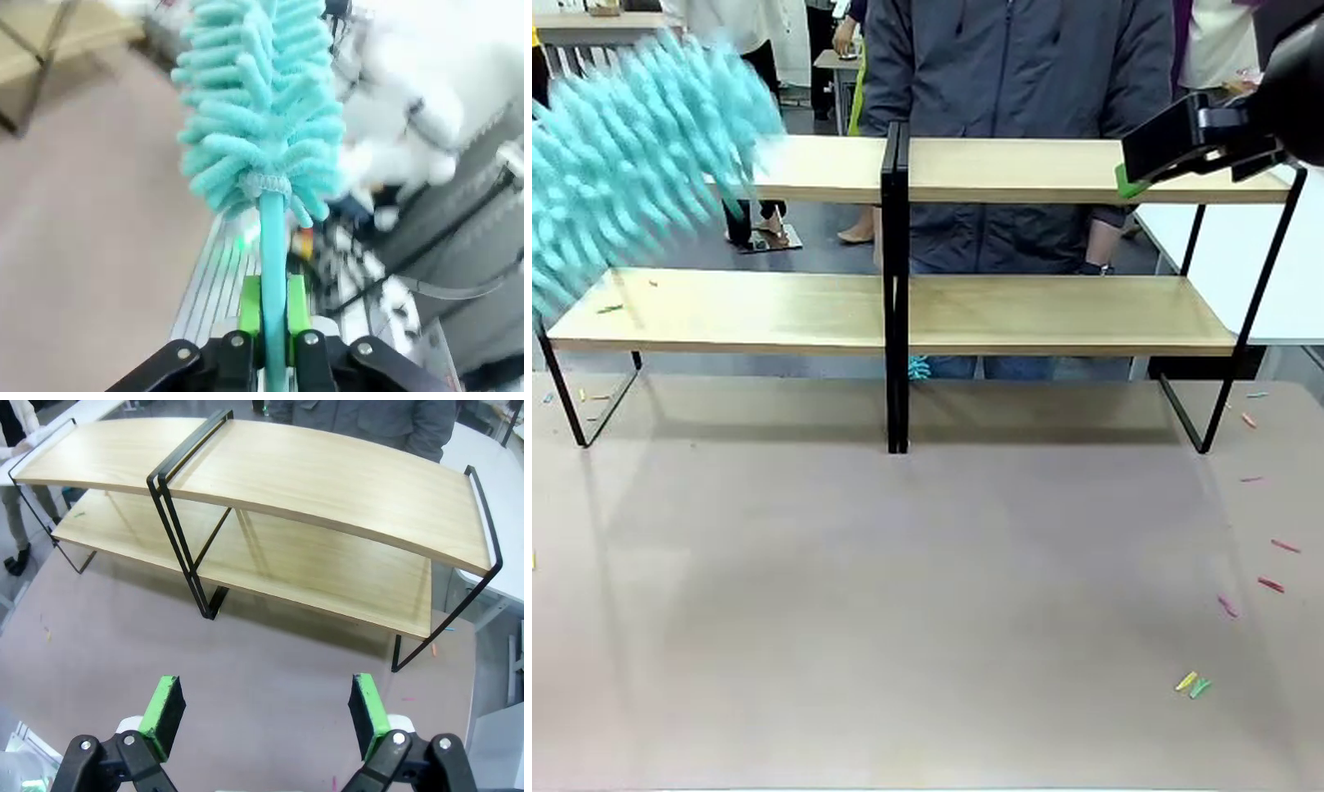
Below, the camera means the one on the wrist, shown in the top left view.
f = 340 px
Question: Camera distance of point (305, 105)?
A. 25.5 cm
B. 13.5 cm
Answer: B

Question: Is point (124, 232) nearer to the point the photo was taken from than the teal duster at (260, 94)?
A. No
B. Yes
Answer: A

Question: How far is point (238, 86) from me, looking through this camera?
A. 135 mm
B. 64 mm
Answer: A

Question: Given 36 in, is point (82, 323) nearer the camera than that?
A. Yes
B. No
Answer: A

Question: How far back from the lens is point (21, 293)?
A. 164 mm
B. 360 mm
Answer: B

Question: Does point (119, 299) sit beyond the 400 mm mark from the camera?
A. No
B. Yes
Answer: B

